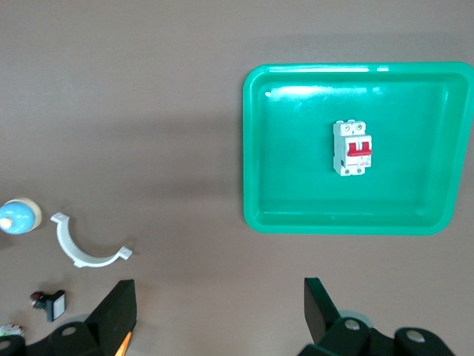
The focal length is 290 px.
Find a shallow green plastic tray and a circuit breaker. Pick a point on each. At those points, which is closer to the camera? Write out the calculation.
Shallow green plastic tray: pixel (415, 107), depth ~ 43.5 cm
Circuit breaker: pixel (352, 144), depth ~ 39.4 cm
Depths: 39.4 < 43.5
Closer: circuit breaker
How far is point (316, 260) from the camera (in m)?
0.52
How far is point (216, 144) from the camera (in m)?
0.47
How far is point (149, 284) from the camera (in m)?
0.55
